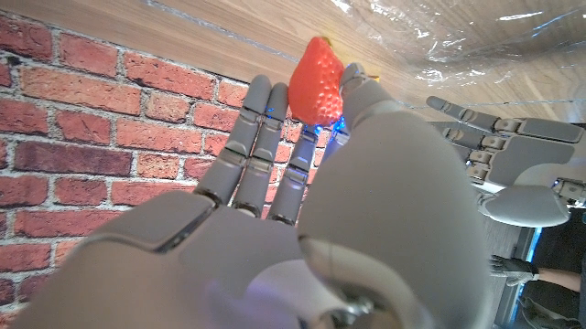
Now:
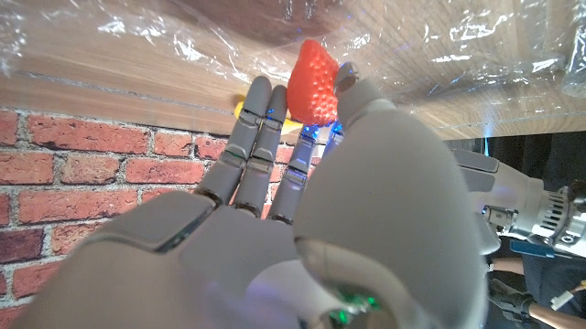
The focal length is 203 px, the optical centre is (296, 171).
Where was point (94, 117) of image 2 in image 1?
[172, 60]
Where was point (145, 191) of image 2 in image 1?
[207, 135]
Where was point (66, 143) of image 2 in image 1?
[150, 81]
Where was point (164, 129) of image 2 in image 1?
[227, 79]
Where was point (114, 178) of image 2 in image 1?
[185, 119]
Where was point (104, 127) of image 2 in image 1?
[179, 70]
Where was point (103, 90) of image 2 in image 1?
[199, 25]
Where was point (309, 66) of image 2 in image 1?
moved
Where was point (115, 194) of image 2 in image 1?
[184, 133]
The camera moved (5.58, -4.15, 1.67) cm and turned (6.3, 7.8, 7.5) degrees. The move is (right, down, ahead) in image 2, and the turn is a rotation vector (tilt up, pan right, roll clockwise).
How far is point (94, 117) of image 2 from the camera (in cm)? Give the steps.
Same point in image 1: (172, 60)
Lens distortion: small, but non-square pixels can throw off triangulation
Estimated depth ≈ 43.1 cm
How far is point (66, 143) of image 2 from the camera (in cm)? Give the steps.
Same point in image 1: (150, 81)
Lens distortion: small, but non-square pixels can throw off triangulation
Estimated depth ≈ 42.4 cm
